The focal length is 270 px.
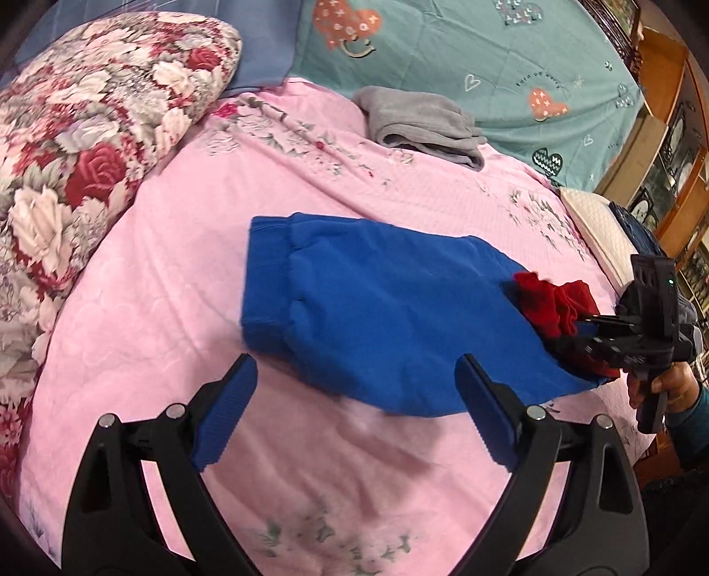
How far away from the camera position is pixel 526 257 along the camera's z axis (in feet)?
1.19

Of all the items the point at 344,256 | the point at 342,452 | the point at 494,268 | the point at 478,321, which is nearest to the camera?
the point at 342,452

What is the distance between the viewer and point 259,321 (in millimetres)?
149

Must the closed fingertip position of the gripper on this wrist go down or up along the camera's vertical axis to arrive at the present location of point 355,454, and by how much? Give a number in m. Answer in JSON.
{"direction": "down", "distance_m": 0.066}

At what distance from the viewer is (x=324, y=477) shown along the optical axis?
0.397ft

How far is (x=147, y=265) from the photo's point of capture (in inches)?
6.76

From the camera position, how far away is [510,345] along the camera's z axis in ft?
0.69

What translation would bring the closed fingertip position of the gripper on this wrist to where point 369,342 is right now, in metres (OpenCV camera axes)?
(0.009, 0.002, 0.030)

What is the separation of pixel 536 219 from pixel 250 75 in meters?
0.66

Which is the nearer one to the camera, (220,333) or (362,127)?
(220,333)

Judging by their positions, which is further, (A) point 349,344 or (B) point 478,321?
(B) point 478,321

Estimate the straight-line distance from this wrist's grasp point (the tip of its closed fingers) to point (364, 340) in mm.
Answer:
29

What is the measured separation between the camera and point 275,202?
269 mm

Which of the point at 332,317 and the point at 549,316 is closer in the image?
the point at 332,317

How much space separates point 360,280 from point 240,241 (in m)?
0.12

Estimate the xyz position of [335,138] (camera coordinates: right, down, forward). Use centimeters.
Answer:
(-3.0, -22.3, 38.5)

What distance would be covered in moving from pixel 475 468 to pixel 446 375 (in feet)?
0.24

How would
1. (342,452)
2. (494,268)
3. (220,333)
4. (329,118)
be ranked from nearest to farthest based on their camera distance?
(342,452) → (220,333) → (494,268) → (329,118)

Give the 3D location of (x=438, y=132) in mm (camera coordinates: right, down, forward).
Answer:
(142, -254, 401)

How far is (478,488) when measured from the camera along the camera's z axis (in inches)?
4.98

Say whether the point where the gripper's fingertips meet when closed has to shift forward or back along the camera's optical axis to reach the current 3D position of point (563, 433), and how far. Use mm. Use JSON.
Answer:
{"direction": "back", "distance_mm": 78}

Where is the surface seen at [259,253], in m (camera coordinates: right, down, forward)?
(-0.065, -0.019, 0.177)

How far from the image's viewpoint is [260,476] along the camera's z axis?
11.2 cm

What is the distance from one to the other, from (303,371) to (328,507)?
0.265 feet

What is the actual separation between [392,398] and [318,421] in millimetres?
46

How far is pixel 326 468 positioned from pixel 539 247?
474 mm

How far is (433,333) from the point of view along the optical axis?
19.3 centimetres
